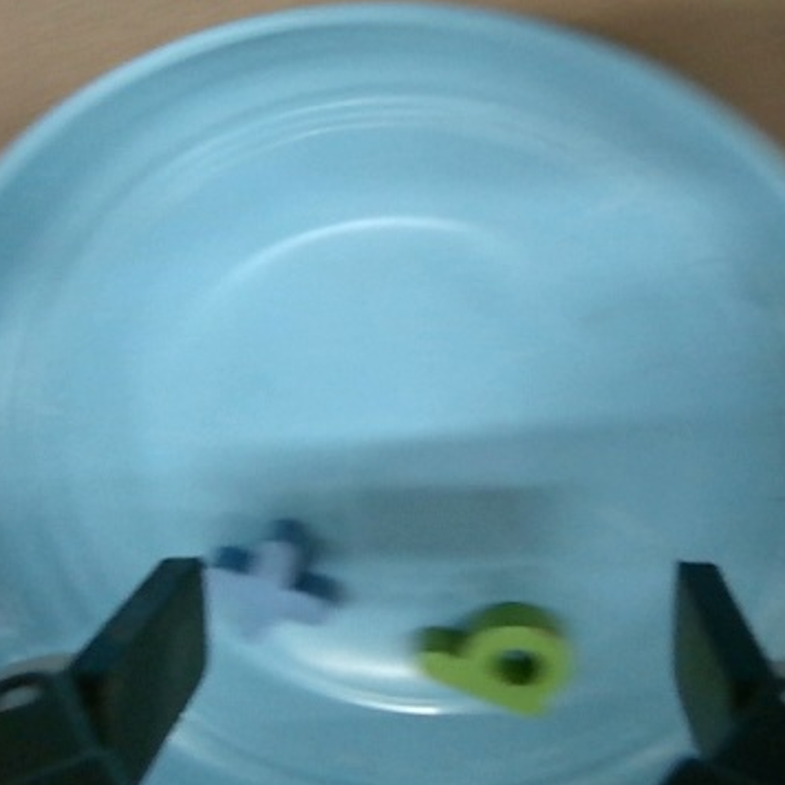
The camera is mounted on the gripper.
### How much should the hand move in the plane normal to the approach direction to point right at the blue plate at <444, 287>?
right: 0.1 centimetres / up: 6.2 centimetres

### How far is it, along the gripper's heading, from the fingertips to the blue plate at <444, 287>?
about 1.5 centimetres

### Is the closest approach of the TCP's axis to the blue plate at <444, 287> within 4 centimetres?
no

